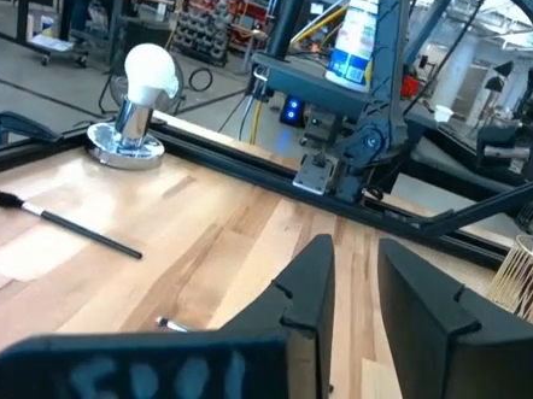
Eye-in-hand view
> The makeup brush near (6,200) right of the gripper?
nope
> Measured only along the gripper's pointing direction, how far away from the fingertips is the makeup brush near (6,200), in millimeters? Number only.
235
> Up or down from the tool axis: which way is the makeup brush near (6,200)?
down
